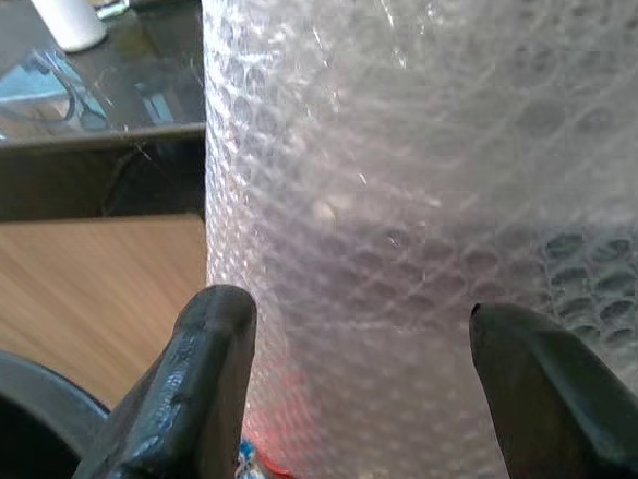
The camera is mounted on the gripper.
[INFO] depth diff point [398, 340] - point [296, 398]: -1.5 inches
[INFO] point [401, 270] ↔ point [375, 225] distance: 0.6 inches
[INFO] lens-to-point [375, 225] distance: 4.4 inches
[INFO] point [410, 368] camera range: 5.3 inches
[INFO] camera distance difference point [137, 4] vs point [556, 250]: 16.8 inches
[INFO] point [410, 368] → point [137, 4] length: 22.1 inches
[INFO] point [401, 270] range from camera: 4.5 inches
